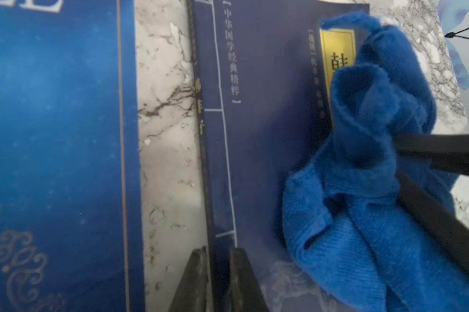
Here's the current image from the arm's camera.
What's the depth to the yellow title label at pixel (338, 49)?
[A] 9 inches
[B] 3 inches
[C] 5 inches
Answer: [C]
What's the left-right and up-down distance between where the gripper is pointing and the yellow title label at pixel (338, 49)?
[A] 3 inches to the left, 2 inches up
[B] 3 inches to the right, 2 inches down
[C] 3 inches to the left, 2 inches down
[D] 3 inches to the right, 2 inches up
Answer: [D]
How much should the claw move across and up or down to aim at the navy book at pixel (259, 100)?
[A] 1 inch to the right, 2 inches down
[B] 1 inch to the left, 2 inches down
[C] 1 inch to the right, 2 inches up
[D] 1 inch to the left, 2 inches up
Answer: [C]
